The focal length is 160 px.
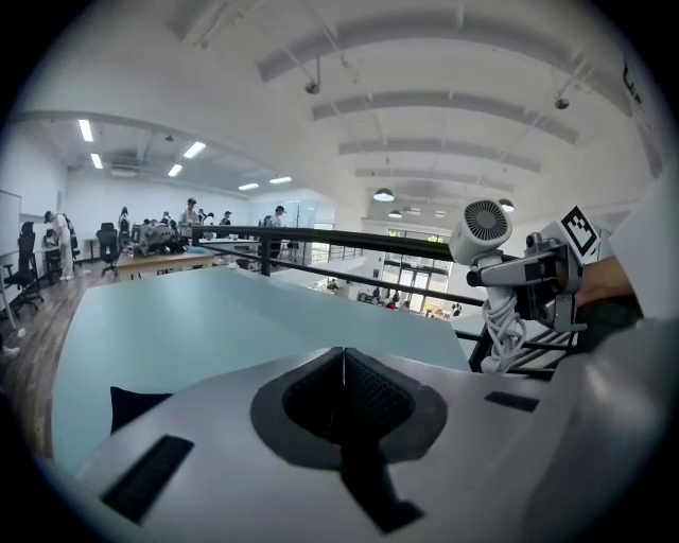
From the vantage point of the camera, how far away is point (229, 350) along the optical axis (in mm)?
268

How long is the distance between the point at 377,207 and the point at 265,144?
488.9cm

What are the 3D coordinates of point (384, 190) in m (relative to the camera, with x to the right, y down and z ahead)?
(1.079, -1.963, 3.745)

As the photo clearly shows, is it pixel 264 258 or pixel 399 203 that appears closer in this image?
pixel 264 258

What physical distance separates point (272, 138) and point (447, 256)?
131.28 inches

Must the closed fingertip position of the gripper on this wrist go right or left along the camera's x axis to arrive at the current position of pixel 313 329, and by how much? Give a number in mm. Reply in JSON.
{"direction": "left", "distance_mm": 82}

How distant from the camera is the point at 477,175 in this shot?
367.9cm

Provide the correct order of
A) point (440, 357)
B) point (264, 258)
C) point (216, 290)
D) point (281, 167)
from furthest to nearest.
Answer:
point (281, 167) → point (264, 258) → point (216, 290) → point (440, 357)

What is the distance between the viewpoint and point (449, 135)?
2.712 metres

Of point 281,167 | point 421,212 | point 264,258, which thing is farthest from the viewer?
point 421,212

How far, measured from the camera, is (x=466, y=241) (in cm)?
19.3

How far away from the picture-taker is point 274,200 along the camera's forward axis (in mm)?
5682

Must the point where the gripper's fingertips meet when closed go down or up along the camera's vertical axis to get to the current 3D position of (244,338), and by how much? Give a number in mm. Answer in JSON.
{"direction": "down", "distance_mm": 109}

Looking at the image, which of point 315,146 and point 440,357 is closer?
point 440,357

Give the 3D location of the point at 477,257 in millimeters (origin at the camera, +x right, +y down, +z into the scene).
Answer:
(198, -16, 192)

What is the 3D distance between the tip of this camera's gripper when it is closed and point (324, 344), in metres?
0.271

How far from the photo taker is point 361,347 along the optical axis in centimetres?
34.8

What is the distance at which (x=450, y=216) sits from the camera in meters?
5.459

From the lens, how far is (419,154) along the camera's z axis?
11.972 feet

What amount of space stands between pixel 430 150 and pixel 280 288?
4.819m

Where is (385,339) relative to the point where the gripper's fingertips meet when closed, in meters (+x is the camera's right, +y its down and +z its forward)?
(0.106, 0.134, 0.278)

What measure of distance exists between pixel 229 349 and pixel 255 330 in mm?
86

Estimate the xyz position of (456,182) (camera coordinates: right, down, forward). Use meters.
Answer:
(3.834, -2.844, 4.303)

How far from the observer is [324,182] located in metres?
4.171

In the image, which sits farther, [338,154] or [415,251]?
[338,154]

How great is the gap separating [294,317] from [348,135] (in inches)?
186.22

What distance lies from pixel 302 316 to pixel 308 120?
4.289 metres
